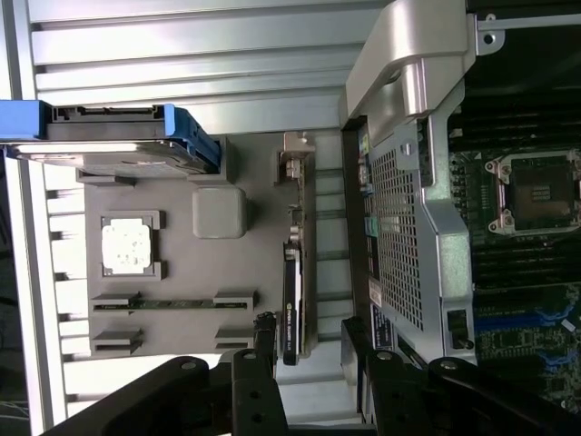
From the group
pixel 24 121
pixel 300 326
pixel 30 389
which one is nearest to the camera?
pixel 24 121

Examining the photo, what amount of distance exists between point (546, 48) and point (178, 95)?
29.2 cm

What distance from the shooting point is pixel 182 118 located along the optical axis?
0.186 meters

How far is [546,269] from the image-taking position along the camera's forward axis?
32.7cm

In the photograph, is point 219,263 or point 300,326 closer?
point 300,326

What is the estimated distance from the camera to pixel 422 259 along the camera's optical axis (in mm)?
198

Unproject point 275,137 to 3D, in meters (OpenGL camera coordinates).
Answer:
(-0.013, 0.080, -0.339)

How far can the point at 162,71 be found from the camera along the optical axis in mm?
342

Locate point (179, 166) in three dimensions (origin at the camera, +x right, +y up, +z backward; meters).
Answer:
(-0.079, 0.040, -0.255)

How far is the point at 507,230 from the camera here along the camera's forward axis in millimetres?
327

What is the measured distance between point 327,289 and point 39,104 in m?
0.266

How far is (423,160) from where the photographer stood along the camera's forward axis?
0.638ft

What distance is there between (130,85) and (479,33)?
30.1cm

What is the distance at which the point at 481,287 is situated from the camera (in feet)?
1.062

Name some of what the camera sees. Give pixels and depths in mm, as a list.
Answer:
- gpu (292, 296): 265 mm

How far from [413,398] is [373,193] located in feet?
0.731

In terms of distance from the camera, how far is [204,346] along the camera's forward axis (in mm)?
342

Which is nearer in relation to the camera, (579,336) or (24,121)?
(24,121)
